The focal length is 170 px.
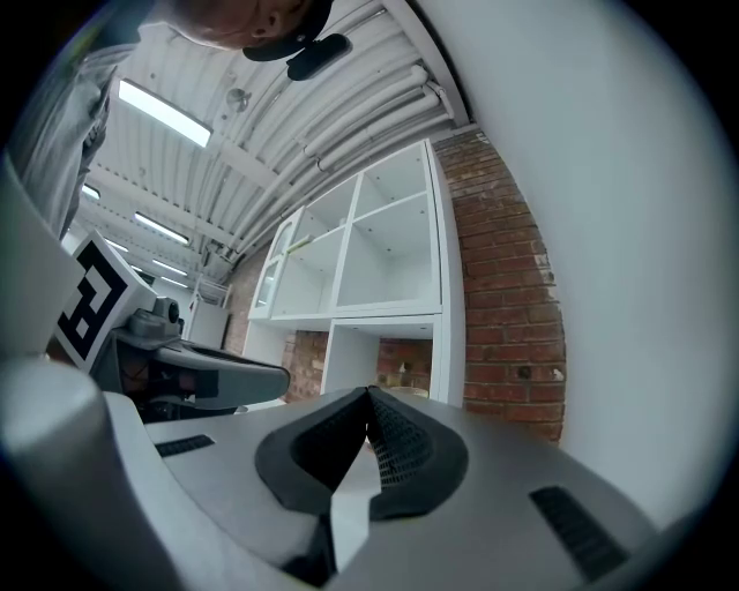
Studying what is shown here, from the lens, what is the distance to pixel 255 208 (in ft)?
5.223

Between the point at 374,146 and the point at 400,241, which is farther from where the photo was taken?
the point at 374,146

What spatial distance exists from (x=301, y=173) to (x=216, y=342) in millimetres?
2504

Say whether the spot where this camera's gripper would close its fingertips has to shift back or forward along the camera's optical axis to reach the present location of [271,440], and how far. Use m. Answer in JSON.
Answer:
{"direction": "back", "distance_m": 0.062}

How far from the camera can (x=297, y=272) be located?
79.7 centimetres

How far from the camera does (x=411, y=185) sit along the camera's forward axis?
2.181 feet

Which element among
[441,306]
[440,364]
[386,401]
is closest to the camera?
[386,401]

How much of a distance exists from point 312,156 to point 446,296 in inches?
57.48

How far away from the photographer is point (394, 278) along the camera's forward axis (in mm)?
667

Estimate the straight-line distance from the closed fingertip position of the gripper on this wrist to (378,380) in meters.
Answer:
0.596

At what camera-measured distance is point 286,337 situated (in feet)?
3.601

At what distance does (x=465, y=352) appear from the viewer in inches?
19.47

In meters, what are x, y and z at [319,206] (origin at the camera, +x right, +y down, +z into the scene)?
(-0.267, -0.479, 0.838)

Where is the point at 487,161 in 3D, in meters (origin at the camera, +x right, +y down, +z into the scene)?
(0.599, -0.694, 0.655)

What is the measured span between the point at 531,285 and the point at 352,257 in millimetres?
574

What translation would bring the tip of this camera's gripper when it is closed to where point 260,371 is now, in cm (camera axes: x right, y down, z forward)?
(-8.2, 0.7, 1.6)

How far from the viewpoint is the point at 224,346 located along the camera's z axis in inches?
81.76

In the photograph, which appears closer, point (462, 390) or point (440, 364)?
point (440, 364)

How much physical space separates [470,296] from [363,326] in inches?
15.29

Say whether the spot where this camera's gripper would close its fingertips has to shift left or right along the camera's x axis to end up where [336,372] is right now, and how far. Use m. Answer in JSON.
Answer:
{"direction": "left", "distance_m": 0.079}

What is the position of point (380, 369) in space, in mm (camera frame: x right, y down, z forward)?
(40, 282, 647)

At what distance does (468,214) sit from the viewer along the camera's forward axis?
63.8cm

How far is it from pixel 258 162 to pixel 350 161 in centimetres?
113.8

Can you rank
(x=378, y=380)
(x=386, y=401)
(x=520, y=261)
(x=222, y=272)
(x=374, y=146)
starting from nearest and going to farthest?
(x=386, y=401)
(x=520, y=261)
(x=378, y=380)
(x=374, y=146)
(x=222, y=272)

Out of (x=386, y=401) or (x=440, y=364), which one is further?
(x=440, y=364)

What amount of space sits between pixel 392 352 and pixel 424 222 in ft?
1.542

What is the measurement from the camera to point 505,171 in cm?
58.5
